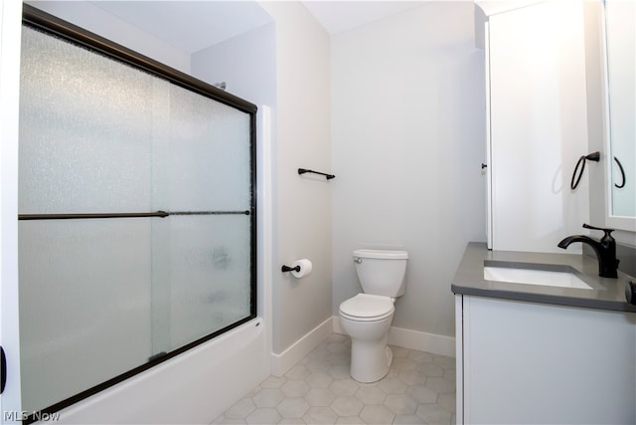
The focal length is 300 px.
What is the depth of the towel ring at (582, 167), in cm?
146.7
